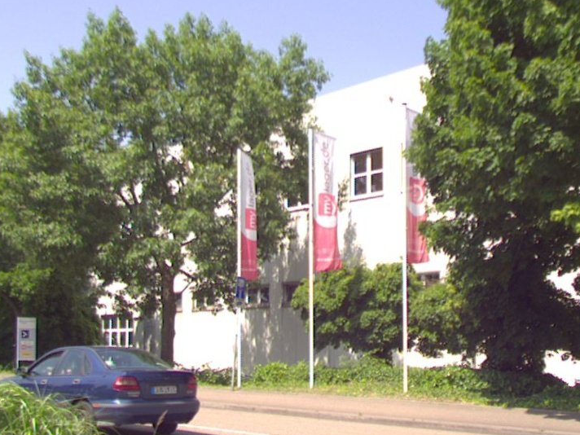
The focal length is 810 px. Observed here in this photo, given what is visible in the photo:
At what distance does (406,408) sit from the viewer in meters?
17.4

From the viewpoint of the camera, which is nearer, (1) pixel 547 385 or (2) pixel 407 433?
(2) pixel 407 433

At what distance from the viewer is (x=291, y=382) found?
937 inches

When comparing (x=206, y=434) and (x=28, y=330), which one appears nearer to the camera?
(x=206, y=434)

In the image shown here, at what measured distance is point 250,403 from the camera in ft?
37.7

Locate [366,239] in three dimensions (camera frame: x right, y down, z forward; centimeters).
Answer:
(338, 94, 3573)

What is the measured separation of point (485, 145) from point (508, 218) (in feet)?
11.5

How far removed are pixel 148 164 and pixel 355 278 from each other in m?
8.75

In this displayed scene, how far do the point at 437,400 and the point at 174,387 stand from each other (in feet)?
31.8

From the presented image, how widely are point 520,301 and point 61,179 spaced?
51.4ft

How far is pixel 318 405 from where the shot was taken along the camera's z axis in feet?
60.2

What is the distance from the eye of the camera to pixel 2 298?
1599 inches

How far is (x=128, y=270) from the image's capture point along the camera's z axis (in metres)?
28.1

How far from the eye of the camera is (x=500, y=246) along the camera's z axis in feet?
67.7

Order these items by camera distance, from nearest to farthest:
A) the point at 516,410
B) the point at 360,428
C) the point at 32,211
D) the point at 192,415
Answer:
1. the point at 192,415
2. the point at 360,428
3. the point at 516,410
4. the point at 32,211

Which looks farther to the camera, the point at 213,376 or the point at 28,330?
the point at 28,330

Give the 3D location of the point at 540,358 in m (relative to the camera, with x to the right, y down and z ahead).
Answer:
(7.07, 3.85, 22.51)

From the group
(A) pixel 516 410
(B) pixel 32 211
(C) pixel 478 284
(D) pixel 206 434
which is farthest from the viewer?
(B) pixel 32 211

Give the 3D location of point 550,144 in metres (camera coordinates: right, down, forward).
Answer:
(4.78, -1.27, 15.05)

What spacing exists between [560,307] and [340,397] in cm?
603

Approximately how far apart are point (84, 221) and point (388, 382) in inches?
658

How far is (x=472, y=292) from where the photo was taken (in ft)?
67.2

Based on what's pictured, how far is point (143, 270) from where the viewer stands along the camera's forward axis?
1108 inches
